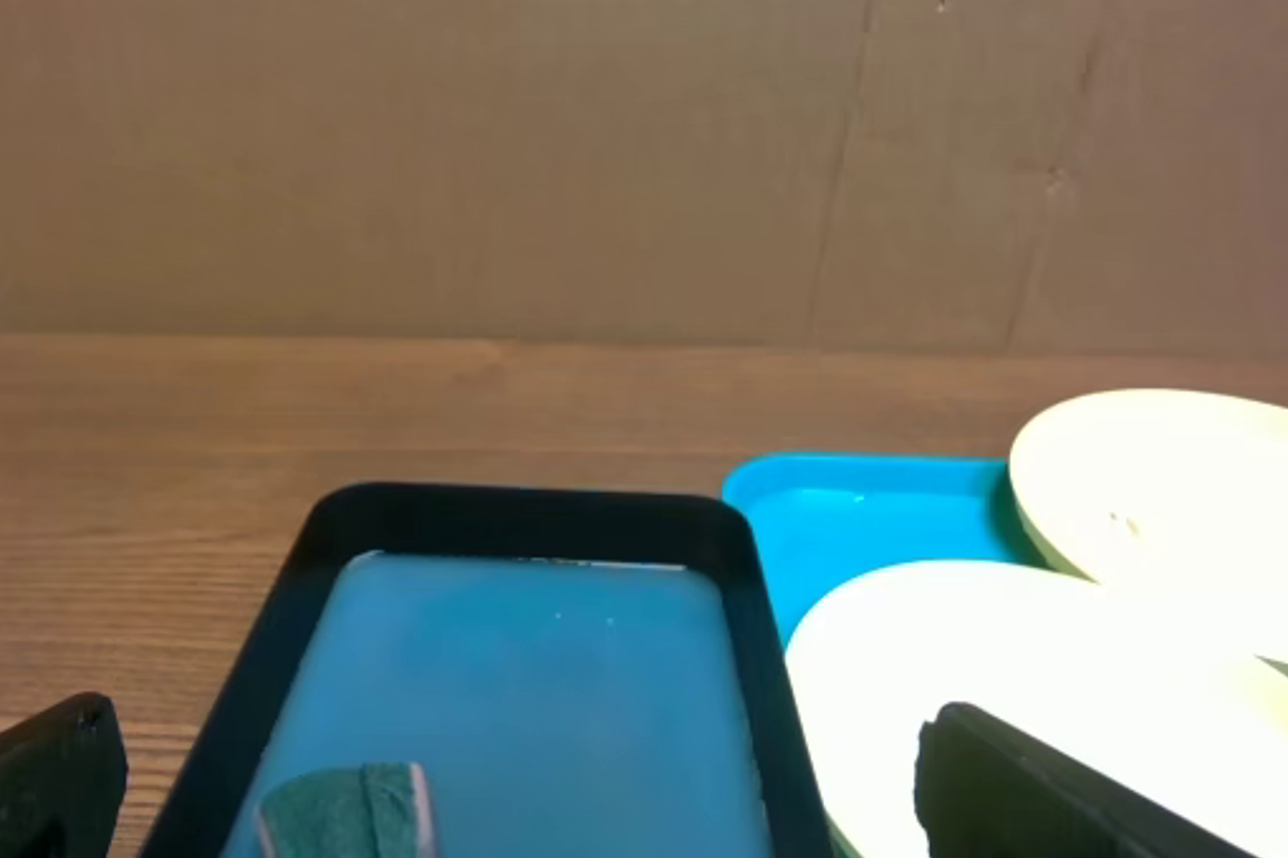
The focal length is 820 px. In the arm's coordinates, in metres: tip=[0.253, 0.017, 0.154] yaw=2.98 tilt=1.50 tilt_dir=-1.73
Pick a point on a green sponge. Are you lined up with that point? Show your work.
Green sponge: pixel (344, 821)
Going straight down, the gripper lands: below the image
Error right in the image ≈ -0.050 m
Error up in the image ≈ 0.084 m
Image right, in the arm's axes = (cos(yaw), sin(yaw)) = (cos(2.98), sin(2.98)) = (-0.987, 0.161)
Image up, in the arm's axes = (-sin(yaw), cos(yaw)) = (-0.161, -0.987)
Move = error right × image right + error up × image up = -0.050 × (-0.987, 0.161) + 0.084 × (-0.161, -0.987) = (0.036, -0.091) m
New position = tip + move = (0.253, 0.017) + (0.036, -0.091) = (0.289, -0.074) m
Length of the move = √(0.036² + (-0.091)²) = 0.098 m
Lined up (within 0.02 m)? 0.098 ≥ 0.02, so no
